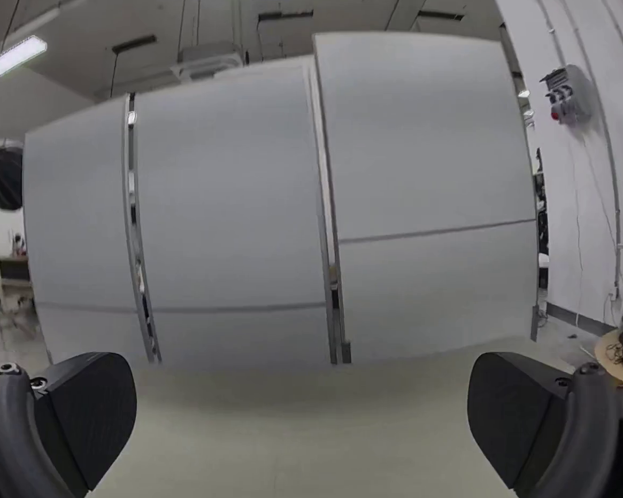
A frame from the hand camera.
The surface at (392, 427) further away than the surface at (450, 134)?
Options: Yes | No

No

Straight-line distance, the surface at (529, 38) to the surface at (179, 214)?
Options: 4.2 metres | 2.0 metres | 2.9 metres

2.9 metres

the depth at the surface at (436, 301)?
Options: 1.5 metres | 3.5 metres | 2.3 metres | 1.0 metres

1.5 metres

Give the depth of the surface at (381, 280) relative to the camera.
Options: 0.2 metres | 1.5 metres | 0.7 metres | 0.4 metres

1.5 metres

